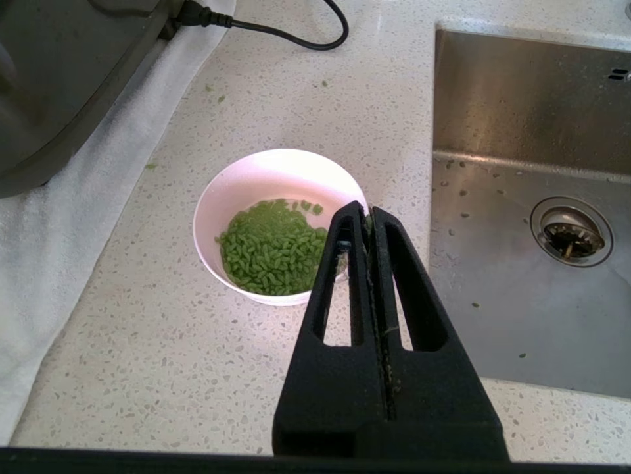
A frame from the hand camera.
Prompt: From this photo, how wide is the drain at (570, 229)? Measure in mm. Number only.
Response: 105

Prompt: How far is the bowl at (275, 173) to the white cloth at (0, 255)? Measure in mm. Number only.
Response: 213

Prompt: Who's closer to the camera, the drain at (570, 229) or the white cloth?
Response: white cloth

